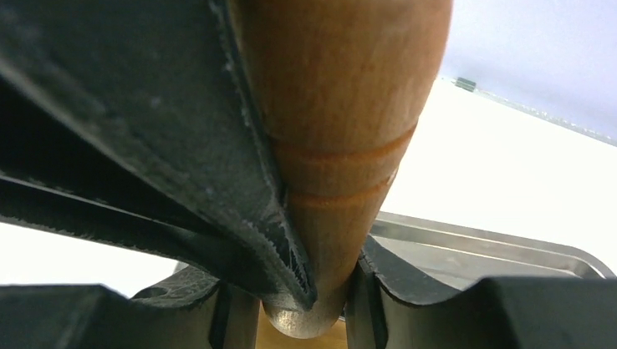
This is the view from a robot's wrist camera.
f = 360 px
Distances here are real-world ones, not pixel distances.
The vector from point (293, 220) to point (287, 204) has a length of 0.5 cm.
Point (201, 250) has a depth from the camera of 6.4 cm.
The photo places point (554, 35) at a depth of 41.3 cm.
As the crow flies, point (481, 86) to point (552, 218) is 22.6 cm.
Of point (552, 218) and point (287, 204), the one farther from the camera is point (552, 218).
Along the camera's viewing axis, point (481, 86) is 49.7 cm out.
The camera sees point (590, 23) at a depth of 38.9 cm.
